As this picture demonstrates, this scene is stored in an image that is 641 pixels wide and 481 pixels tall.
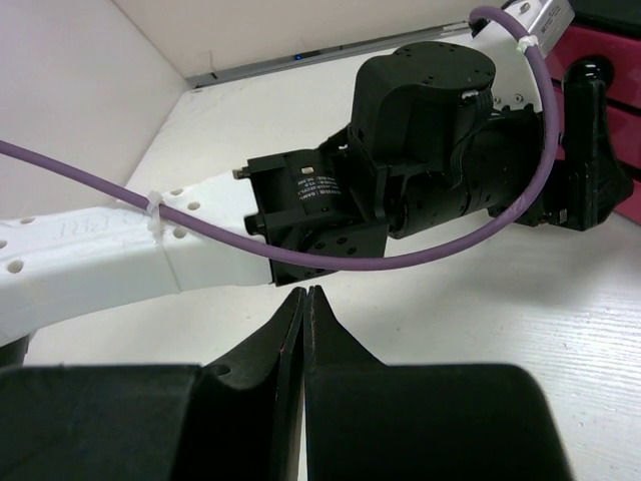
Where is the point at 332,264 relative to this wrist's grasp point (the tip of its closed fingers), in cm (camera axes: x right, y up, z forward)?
(1.1, 0.8, 7.0)

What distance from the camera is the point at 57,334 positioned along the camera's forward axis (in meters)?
0.669

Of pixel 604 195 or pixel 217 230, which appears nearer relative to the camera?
pixel 217 230

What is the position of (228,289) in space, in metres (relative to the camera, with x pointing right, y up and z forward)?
(-0.127, -0.062, 0.537)

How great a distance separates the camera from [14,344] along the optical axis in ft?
0.824

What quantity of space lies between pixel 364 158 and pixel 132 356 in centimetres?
48.3

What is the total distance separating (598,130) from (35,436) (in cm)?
31.7

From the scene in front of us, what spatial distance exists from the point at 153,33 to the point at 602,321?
0.919m

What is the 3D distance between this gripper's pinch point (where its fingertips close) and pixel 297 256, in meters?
0.068

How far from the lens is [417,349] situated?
382 millimetres

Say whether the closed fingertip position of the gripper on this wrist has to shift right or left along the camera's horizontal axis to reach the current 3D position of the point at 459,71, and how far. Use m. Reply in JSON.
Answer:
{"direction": "right", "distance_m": 0.076}

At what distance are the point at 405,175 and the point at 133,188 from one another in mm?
713

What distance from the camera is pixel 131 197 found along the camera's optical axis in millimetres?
218

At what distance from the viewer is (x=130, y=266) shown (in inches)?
8.42

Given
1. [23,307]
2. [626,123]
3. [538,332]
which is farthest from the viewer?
[538,332]

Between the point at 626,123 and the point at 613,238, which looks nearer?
the point at 626,123

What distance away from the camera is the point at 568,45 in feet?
0.889

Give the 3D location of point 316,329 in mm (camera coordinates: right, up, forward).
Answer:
(-1, -21, 99)

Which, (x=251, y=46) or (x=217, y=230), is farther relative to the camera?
(x=251, y=46)

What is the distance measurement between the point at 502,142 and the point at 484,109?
0.067 metres

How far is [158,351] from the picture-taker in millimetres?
538

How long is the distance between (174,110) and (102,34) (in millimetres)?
191

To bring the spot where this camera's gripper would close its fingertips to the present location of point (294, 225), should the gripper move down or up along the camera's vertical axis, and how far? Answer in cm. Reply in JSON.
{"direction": "up", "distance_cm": 2.9}

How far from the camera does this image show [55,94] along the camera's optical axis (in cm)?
70.5

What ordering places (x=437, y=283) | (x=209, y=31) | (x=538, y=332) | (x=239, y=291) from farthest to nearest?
(x=209, y=31) > (x=239, y=291) > (x=437, y=283) > (x=538, y=332)

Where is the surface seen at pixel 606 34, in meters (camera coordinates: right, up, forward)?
(0.177, 0.130, 0.245)

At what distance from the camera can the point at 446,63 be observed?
20.7 centimetres
